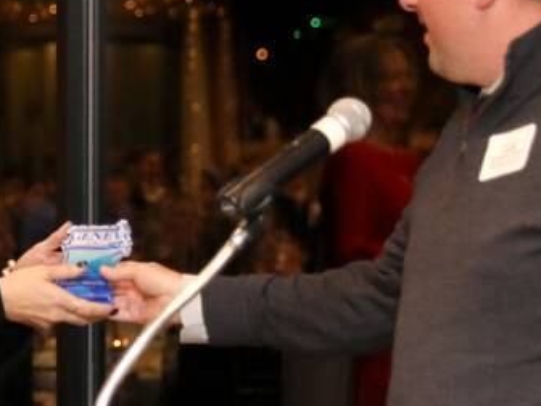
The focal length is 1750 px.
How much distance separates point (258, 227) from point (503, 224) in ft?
1.01

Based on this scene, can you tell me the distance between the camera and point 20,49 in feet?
13.5

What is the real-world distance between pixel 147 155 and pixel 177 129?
12cm

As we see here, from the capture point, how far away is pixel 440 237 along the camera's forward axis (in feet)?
7.17

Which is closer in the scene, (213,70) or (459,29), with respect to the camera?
(459,29)

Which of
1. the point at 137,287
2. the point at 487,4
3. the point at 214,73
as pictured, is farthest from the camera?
the point at 214,73

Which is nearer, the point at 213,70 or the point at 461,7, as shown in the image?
the point at 461,7

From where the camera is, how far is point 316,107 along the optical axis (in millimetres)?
3502

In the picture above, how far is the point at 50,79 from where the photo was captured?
13.1ft

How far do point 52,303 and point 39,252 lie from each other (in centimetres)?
27

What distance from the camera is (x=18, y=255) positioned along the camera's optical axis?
415 centimetres

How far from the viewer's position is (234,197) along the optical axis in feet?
6.34

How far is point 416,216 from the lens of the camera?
7.54ft

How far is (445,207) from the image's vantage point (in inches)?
86.9

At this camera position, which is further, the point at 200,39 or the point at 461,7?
the point at 200,39

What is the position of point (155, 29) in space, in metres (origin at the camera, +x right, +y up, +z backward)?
(-0.25, 0.38, -3.82)

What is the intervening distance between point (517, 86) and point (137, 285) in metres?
0.78

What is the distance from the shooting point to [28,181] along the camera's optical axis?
4121mm

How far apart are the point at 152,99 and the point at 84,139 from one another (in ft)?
0.58

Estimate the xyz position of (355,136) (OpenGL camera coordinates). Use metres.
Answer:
(0.10, 0.08, -2.08)

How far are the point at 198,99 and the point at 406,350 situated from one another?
1600 mm

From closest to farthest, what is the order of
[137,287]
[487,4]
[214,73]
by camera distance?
[487,4], [137,287], [214,73]

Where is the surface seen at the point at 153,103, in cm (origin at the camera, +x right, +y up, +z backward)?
(-25, 22, -383)
